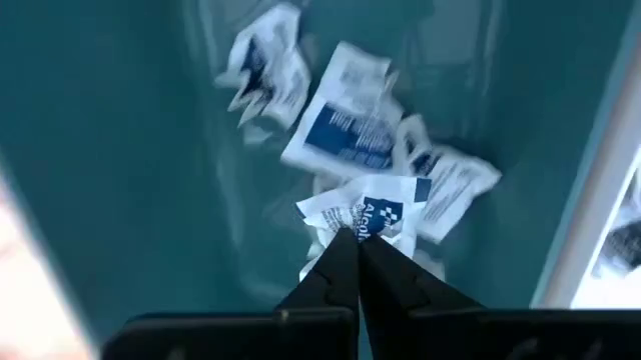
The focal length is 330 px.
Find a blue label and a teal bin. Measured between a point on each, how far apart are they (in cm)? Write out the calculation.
Blue label: at (353, 136), depth ≈ 12.7 cm
Teal bin: at (156, 200), depth ≈ 11.8 cm
Gap in the image plane ≈ 7.7 cm
Depth gap = 12.7 - 11.8 = 0.9 cm
Distance = √(gap in the image plane² + depth gap²) = √(7.7² + 0.9²) = 7.8 cm
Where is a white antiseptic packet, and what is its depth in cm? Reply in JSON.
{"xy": [464, 175], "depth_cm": 13.0}
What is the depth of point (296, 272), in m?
0.18
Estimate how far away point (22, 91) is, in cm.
7.2
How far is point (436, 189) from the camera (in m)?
0.13
